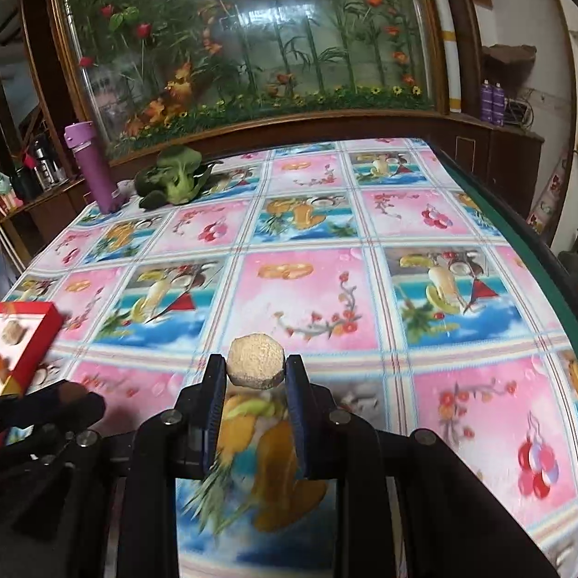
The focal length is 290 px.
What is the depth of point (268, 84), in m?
1.047
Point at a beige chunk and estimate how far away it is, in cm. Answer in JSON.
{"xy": [254, 356], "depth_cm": 11.6}
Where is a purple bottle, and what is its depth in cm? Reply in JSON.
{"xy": [81, 139], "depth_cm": 43.3}
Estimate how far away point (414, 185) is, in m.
0.362
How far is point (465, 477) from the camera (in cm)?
4.5
